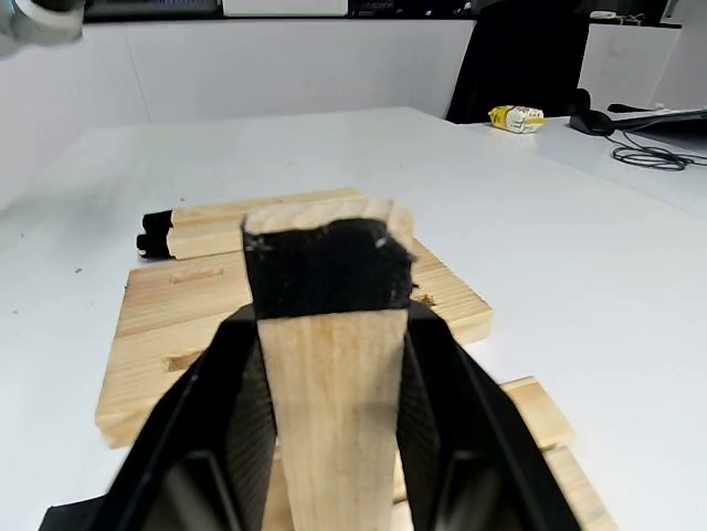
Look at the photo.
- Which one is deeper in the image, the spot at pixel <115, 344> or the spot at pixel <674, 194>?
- The spot at pixel <674, 194>
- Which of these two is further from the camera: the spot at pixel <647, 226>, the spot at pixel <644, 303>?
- The spot at pixel <647, 226>
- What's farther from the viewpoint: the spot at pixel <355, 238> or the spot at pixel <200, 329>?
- The spot at pixel <200, 329>
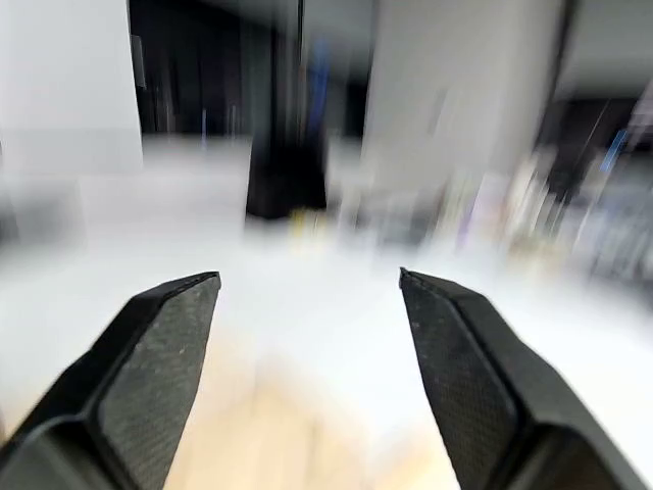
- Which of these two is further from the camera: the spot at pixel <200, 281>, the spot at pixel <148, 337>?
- The spot at pixel <200, 281>
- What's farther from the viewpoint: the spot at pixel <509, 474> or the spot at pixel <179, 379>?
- The spot at pixel <179, 379>
